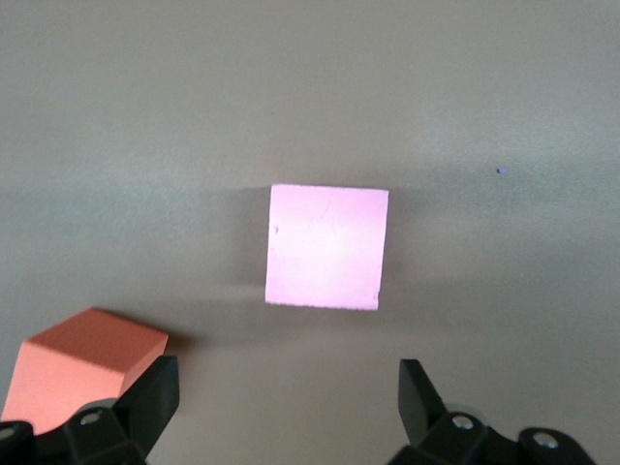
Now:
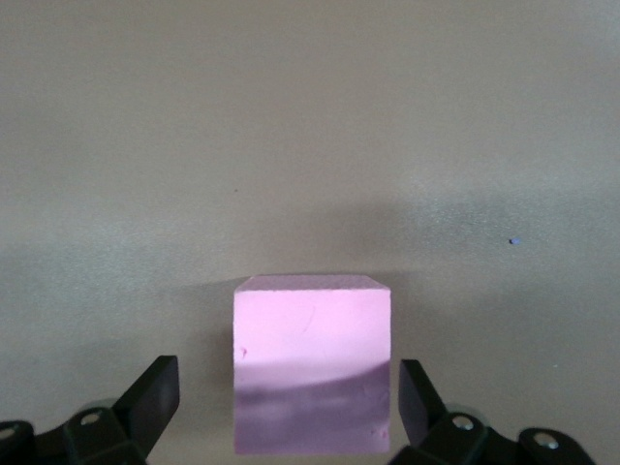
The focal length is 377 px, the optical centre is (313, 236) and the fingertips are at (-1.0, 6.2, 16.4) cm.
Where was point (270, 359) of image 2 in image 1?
[295, 236]
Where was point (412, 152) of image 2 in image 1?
[422, 89]
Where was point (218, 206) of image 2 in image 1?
[257, 126]
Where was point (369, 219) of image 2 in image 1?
[380, 143]
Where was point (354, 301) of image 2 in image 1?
[360, 198]
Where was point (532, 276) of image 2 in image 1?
[513, 201]
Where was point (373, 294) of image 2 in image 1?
[375, 194]
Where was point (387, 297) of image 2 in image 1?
[386, 197]
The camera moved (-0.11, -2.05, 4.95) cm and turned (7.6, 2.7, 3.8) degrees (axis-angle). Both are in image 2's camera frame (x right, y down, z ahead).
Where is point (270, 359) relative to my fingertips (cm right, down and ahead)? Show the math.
Same point in image 1: (295, 236)
Lens distortion: small
With the camera's turn undone = (295, 236) rotated by (-7.6, -2.7, -3.8) degrees = (279, 288)
Disparity in y = 288 - 359 = -71 px
Pixels from centre = 288 - 236 = 52 px
Depth = (focal length * move down - pixels from centre * move ahead) / disparity = (377 * (-2.05) - 52 * 4.95) / (-71) = (-772.85 - 257.4) / (-71) = -1030.25 / (-71) = 14.5 cm
Right of the camera = (x - centre x) * depth / focal length = (270 - 313) * 14.5 / 377 = -1.7 cm
Down from the camera = (y - centre y) * depth / focal length = (359 - 236) * 14.5 / 377 = 4.7 cm
From the fingertips = (right, down, depth) - fingertips = (-1.7, 4.7, 14.5) - (-1.0, 6.2, 16.4) = (-0.7, -1.5, -1.9) cm
Would the fingertips close on that exact spot? maybe
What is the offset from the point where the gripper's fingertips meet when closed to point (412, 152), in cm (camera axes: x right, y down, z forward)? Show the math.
Same point in image 1: (422, 89)
Lens distortion: small
With the camera's turn undone = (422, 89) rotated by (-7.6, -2.7, -3.8) degrees = (391, 140)
Disparity in x = 391 - 412 = -21 px
Pixels from centre = 391 - 313 = 78 px
Depth = (focal length * move right - pixels from centre * move ahead) / disparity = (377 * (-0.11) - 78 * 4.95) / (-21) = (-41.47 - 386.1) / (-21) = -427.57 / (-21) = 20.4 cm
Right of the camera = (x - centre x) * depth / focal length = (412 - 313) * 20.4 / 377 = 5.4 cm
Down from the camera = (y - centre y) * depth / focal length = (152 - 236) * 20.4 / 377 = -4.5 cm
From the fingertips = (right, down, depth) - fingertips = (5.4, -4.5, 20.4) - (-1.0, 6.2, 16.4) = (6.4, -10.7, 4.0) cm
Would the fingertips close on that exact spot? no
